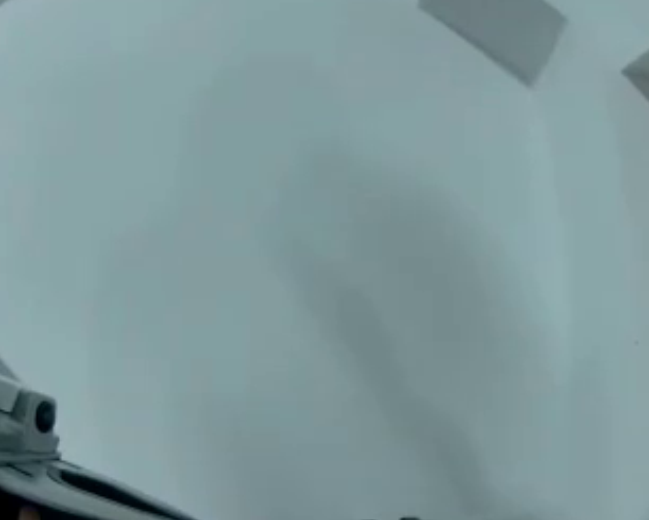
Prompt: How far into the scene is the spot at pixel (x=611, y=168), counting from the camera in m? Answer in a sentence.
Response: It's 0.333 metres away.

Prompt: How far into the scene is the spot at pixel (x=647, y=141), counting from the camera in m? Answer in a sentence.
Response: It's 0.321 metres away.

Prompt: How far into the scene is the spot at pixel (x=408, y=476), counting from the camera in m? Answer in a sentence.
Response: It's 0.415 metres away.

